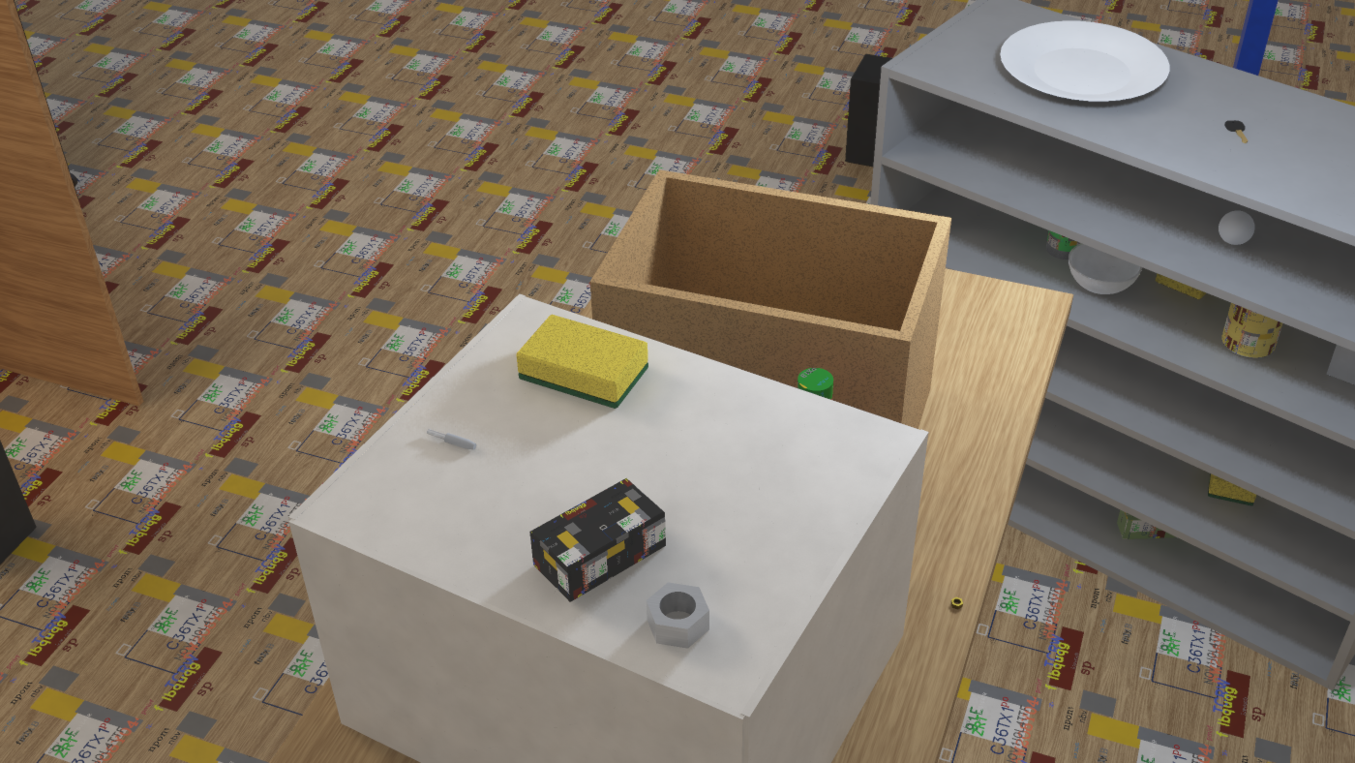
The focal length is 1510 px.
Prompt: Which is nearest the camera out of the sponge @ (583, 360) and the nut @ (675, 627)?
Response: nut

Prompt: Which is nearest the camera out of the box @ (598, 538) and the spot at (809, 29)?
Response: box @ (598, 538)

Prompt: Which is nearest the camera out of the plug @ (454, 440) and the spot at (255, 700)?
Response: plug @ (454, 440)

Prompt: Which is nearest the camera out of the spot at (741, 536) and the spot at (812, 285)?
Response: spot at (741, 536)

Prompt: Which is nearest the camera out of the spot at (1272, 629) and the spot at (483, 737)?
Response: spot at (483, 737)

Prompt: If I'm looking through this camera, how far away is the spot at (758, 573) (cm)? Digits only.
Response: 108.0

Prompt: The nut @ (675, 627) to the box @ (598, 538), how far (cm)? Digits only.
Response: 8.8

